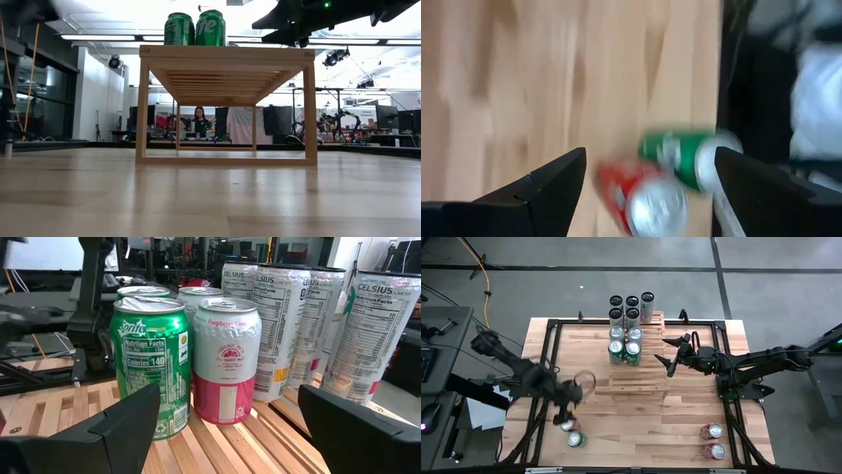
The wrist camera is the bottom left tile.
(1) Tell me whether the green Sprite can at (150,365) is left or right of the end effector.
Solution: left
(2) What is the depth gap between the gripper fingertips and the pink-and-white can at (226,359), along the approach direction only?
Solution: about 7.6 centimeters
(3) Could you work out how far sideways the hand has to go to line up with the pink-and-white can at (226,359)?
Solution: left 0.1 centimeters
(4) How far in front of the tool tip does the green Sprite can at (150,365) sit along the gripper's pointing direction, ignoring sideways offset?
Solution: about 5.1 centimeters
